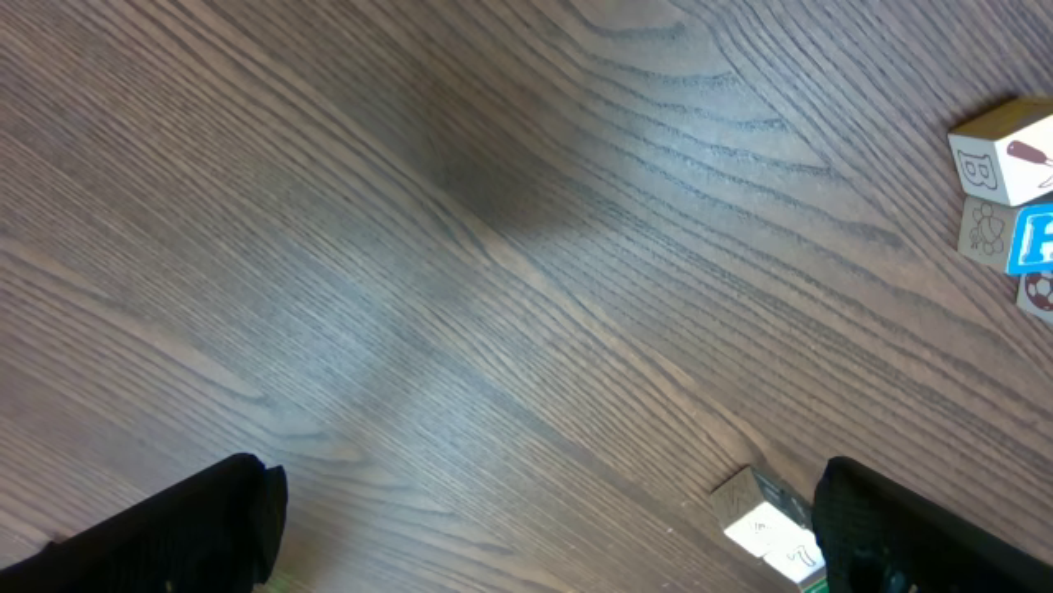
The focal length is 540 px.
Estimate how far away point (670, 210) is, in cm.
25.3
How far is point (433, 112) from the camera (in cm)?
24.1
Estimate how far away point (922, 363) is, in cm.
27.8
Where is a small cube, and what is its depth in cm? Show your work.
Position in the image: (1004, 142)
Endpoints: (1001, 107), (1001, 203)
Size in the image = 203 - 107 = 96 px
Physical size ≈ 4.0 cm
Distance from the camera = focal length * physical size / size in the image = 540 * 4.0 / 96 = 22.5 cm
